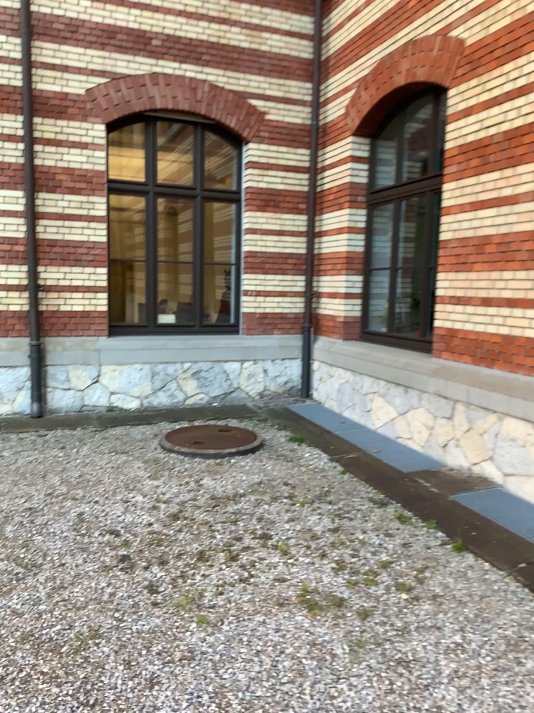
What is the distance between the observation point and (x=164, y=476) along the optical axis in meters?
4.55

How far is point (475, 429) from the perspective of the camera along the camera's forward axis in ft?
15.8

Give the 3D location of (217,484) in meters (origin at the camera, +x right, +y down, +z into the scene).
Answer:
(-0.37, 1.02, 4.41)

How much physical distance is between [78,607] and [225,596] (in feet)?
2.29

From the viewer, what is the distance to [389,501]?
419 centimetres

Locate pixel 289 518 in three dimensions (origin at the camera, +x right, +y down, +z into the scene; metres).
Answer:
(0.15, 1.11, 3.84)

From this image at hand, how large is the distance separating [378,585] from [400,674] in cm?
68

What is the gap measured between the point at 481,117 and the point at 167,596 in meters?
4.15

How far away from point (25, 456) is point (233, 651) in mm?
3166

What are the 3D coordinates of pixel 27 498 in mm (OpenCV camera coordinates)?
(-1655, 1041, 4066)

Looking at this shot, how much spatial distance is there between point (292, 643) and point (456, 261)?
3493 millimetres

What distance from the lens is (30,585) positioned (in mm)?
2939

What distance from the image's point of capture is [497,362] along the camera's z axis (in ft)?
15.0

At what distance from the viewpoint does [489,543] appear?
3.51 m

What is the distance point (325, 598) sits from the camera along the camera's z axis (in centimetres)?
289

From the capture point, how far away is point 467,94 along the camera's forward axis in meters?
4.74

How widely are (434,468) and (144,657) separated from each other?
300 centimetres

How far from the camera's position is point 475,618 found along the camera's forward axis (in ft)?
9.07
